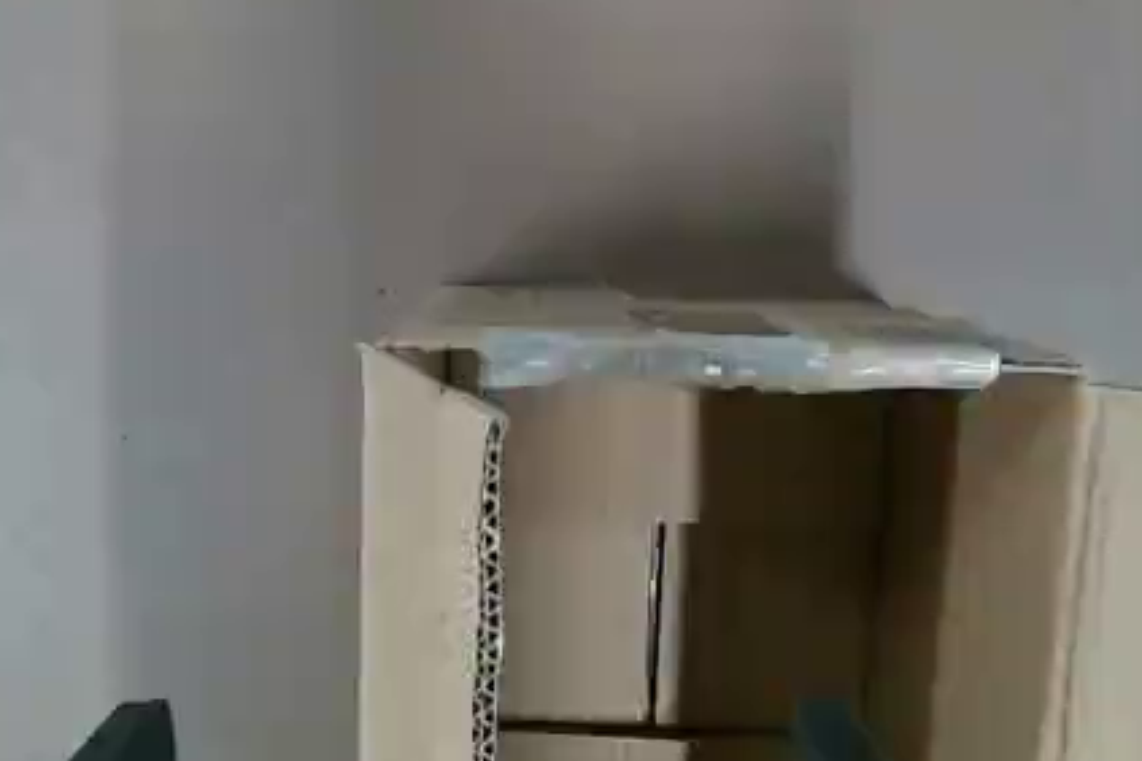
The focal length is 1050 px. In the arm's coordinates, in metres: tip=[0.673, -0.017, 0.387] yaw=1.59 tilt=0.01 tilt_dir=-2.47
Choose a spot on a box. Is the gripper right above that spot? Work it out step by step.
Box: at (1121, 640)
Where the gripper would land: (540, 361)
Gap right in the image ≈ 0.190 m
Gap up in the image ≈ -0.065 m
Image right, in the arm's axes = (cos(yaw), sin(yaw)) = (cos(1.59), sin(1.59)) = (-0.019, 1.000)
Image up, in the arm's axes = (-sin(yaw), cos(yaw)) = (-1.000, -0.019)
Move = gap right * image right + gap up * image up = 0.190 * (-0.019, 1.000) + (-0.065) * (-1.000, -0.019) = (0.061, 0.191) m
New position = tip + move = (0.673, -0.017) + (0.061, 0.191) = (0.734, 0.174) m
Distance to move = sqrt(0.061^2 + 0.191^2) = 0.201 m
Lined up (within 0.02 m)? 0.201 >= 0.02, so no
